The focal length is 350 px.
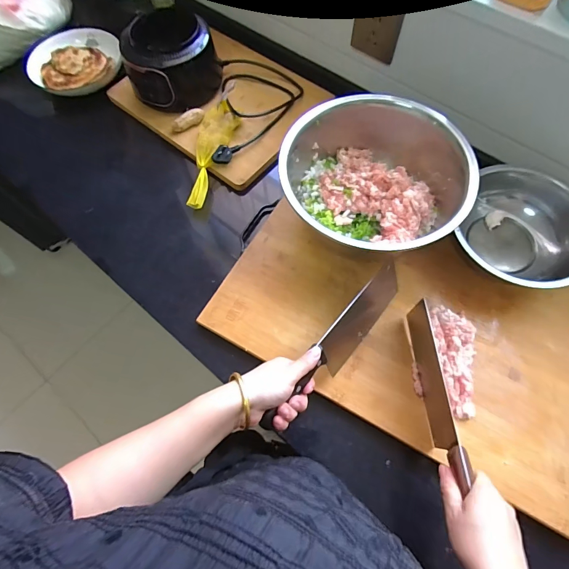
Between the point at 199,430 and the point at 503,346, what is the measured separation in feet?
1.42

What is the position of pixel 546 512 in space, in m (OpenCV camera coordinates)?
(0.315, 0.273, 0.417)

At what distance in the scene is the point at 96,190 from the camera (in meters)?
0.69

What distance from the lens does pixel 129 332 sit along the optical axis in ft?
5.04

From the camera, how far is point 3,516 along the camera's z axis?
0.698ft

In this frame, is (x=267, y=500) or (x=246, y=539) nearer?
(x=246, y=539)

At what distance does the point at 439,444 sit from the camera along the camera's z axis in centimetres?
44.7

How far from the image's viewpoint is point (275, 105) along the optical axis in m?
0.70

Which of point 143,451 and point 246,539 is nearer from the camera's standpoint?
point 246,539

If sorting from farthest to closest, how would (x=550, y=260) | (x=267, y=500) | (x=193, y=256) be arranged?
(x=193, y=256)
(x=550, y=260)
(x=267, y=500)

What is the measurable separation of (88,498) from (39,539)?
138 mm

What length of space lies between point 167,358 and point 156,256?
3.893ft

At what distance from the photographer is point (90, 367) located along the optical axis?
1438 mm

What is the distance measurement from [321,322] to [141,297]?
0.978ft

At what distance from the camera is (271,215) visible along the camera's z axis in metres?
0.59

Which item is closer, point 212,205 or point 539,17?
point 539,17

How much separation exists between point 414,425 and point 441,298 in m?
0.19

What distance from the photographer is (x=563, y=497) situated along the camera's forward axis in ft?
1.38

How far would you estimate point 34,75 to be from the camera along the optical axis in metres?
0.72

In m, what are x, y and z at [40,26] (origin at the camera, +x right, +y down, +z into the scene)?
(-0.532, -0.564, 0.758)

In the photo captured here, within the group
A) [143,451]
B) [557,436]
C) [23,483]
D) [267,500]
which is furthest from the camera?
[557,436]

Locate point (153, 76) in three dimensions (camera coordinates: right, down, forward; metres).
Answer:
(-0.239, -0.378, 0.631)

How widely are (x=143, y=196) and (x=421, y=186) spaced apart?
0.52 m
